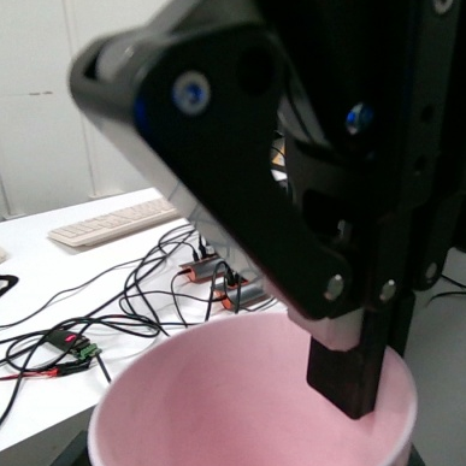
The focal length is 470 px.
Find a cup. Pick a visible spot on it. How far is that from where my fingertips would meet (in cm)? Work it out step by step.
Where the fingertips would meet: pixel (243, 458), depth ≈ 16.4 cm
Cup: pixel (246, 453), depth ≈ 17.5 cm
Forward = object depth − fingertip depth = 17.5 − 16.4 = 1.1 cm
Right of the fingertips ≈ 0.1 cm
Down from the fingertips ≈ 0.2 cm
Total distance = √(forward² + right² + down²) = √(1.1² + 0.1² + 0.2²) = 1.1 cm
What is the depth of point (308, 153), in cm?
11.4
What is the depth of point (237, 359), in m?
0.166
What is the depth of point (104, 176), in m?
2.303
